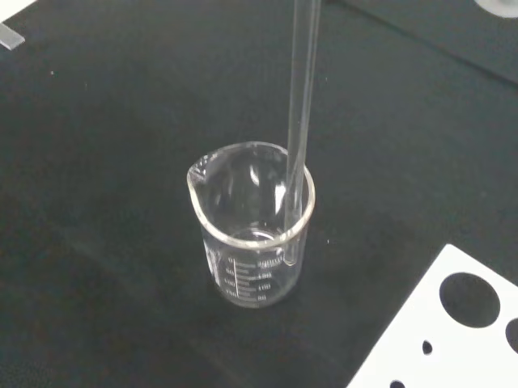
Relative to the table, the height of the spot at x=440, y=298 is 8.4cm.
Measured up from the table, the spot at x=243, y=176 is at 7.5cm.
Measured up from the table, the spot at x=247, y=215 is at 3.4cm.
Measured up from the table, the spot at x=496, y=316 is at 8.4cm.
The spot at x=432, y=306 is 8.5cm above the table.
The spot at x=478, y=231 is 0.0cm above the table.
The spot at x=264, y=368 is 0.0cm above the table.
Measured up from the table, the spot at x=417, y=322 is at 8.4cm.
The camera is 32.1cm above the table.
